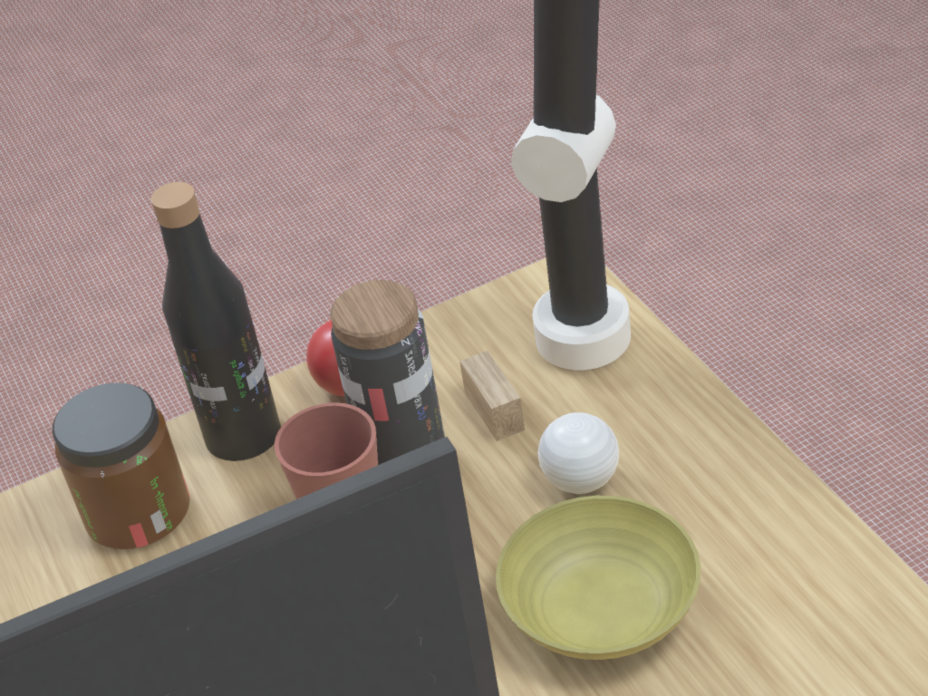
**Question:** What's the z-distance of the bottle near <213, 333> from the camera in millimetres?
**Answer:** 1189 mm

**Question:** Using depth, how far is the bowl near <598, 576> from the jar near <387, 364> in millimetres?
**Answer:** 205 mm

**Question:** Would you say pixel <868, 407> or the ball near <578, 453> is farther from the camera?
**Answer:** pixel <868, 407>

